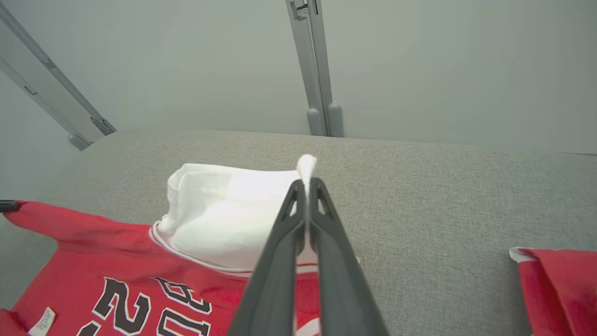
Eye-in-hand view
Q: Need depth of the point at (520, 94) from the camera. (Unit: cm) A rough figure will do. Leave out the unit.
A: 48
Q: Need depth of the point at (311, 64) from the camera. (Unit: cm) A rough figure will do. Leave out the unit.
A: 56
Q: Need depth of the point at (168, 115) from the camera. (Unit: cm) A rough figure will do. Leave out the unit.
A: 86
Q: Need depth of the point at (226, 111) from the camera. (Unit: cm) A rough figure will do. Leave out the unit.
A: 76
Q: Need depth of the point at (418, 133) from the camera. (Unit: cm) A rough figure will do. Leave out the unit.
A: 63
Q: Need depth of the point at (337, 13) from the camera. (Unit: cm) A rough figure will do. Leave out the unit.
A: 48
